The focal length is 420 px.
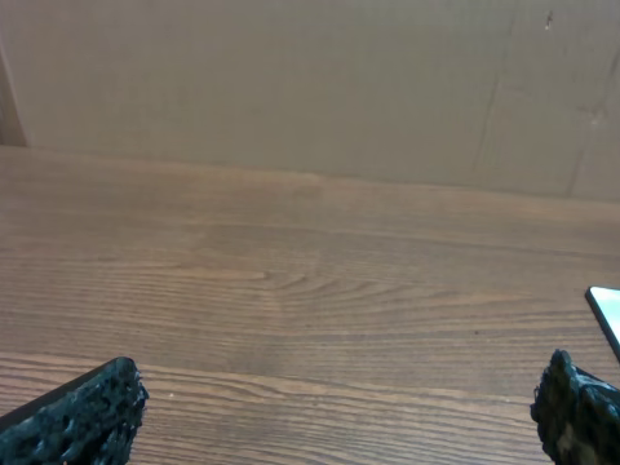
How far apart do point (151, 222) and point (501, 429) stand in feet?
1.33

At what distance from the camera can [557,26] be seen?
0.49 meters

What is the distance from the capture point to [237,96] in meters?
0.60

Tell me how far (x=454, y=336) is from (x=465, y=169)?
332 millimetres

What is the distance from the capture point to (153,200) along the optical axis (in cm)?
54.2

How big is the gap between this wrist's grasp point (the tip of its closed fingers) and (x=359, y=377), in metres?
0.23

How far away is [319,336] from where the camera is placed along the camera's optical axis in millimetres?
343

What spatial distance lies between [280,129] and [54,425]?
22.41 inches

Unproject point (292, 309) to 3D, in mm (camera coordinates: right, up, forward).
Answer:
(-15, -67, 371)

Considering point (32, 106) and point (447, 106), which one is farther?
point (32, 106)

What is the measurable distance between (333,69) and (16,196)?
43.0 cm

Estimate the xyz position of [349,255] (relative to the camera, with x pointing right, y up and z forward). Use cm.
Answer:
(4.3, -2.4, 44.6)

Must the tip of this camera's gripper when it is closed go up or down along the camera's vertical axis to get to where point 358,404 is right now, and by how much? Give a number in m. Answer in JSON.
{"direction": "down", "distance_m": 0.085}

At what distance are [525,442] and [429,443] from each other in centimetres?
6.4

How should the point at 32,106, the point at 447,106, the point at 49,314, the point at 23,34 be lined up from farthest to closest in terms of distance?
the point at 32,106
the point at 23,34
the point at 447,106
the point at 49,314

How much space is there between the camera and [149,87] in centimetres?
61.0

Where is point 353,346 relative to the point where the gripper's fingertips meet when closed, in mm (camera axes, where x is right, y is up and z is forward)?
(27, -57, 238)

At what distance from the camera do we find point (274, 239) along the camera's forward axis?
469 mm

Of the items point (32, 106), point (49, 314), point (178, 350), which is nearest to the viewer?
point (178, 350)

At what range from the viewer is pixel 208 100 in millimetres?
607

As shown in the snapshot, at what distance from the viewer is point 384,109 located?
0.58 meters

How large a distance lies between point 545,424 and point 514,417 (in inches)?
8.64

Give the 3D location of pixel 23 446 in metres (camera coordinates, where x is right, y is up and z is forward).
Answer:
(-0.043, -0.032, 0.067)

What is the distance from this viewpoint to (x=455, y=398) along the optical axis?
29.1cm

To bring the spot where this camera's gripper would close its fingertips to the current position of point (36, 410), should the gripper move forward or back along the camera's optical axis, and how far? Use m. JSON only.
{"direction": "back", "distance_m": 0.023}

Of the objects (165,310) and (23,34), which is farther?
(23,34)

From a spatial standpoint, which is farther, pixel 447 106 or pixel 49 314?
pixel 447 106
